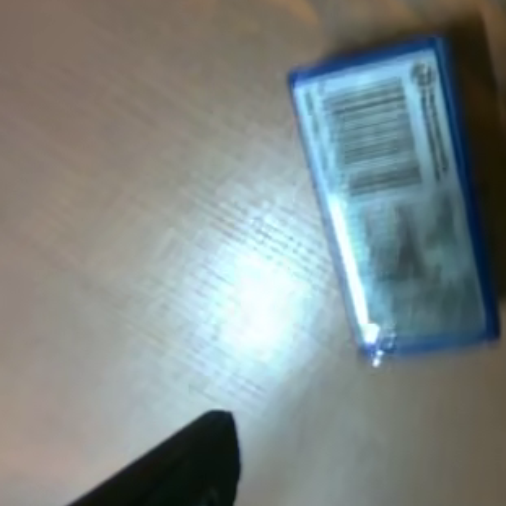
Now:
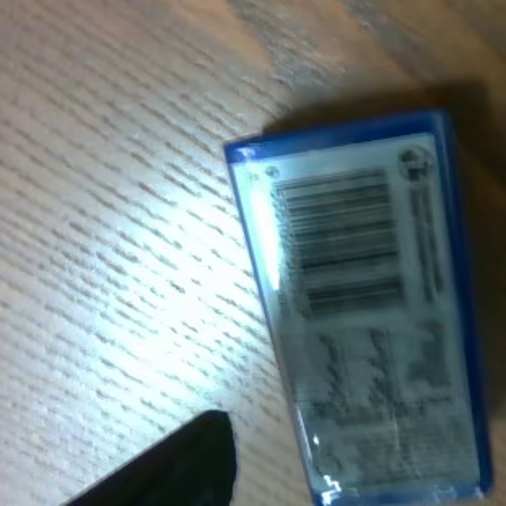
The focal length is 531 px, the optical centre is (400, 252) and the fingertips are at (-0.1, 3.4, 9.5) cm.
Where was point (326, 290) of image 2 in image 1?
[362, 180]
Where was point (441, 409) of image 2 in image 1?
[453, 268]
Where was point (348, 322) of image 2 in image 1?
[379, 203]
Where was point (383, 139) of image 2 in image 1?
[398, 56]
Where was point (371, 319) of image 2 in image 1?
[396, 199]
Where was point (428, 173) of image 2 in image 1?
[432, 78]
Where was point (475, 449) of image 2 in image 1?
[482, 301]
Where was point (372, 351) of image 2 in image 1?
[399, 225]
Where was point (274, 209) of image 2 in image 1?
[322, 118]
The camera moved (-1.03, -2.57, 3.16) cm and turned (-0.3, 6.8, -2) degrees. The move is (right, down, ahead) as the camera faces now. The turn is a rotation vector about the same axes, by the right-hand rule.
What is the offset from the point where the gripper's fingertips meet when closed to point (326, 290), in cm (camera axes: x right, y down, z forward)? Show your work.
In image 1: (362, 180)
Lens distortion: small
With the camera's turn undone = (362, 180) rotated by (0.3, -6.8, 2) degrees = (300, 174)
Shift in y = 174 - 290 = -116 px
Pixels from centre = 174 - 252 = -78 px
Depth = (focal length × move down - pixels from centre × move ahead) / shift = (531 × (-2.57) - (-78) × 3.16) / (-116) = (-1364.67 - (-246.48)) / (-116) = -1118.19 / (-116) = 9.6 cm
Right of the camera = (x - centre x) × depth / focal length = (326 - 400) × 9.6 / 531 = -1.3 cm
Down from the camera = (y - centre y) × depth / focal length = (290 - 252) × 9.6 / 531 = 0.7 cm
Offset = (right, down, depth) - fingertips = (-1.3, 0.7, 9.6) - (-0.1, 3.4, 9.5) = (-1.2, -2.7, 0.1) cm
Is that point where the fingertips would close? no
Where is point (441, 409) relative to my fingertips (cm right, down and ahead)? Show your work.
In image 1: (453, 268)
Lens distortion: small
With the camera's turn undone = (453, 268) rotated by (0.3, -6.8, 2) degrees = (389, 266)
Shift in y = 266 - 409 = -143 px
Pixels from centre = 266 - 252 = 14 px
Depth = (focal length × move down - pixels from centre × move ahead) / shift = (531 × (-2.57) - 14 × 3.16) / (-143) = (-1364.67 - 44.24) / (-143) = -1408.91 / (-143) = 9.9 cm
Right of the camera = (x - centre x) × depth / focal length = (441 - 400) × 9.9 / 531 = 0.8 cm
Down from the camera = (y - centre y) × depth / focal length = (409 - 252) × 9.9 / 531 = 2.9 cm
Offset = (right, down, depth) - fingertips = (0.8, 2.9, 9.9) - (-0.1, 3.4, 9.5) = (0.9, -0.5, 0.4) cm
Is that point where the fingertips would close? yes
